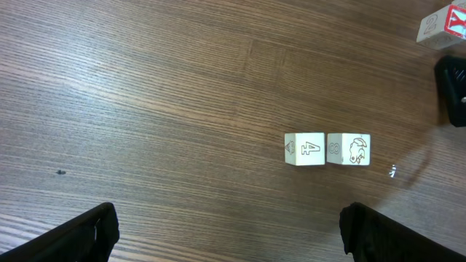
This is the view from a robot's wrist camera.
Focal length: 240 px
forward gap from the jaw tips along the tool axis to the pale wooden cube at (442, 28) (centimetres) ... 19.4
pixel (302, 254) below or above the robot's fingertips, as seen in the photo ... below
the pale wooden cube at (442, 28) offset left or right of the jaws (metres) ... 0.216 to the right
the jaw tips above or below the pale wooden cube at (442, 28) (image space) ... below
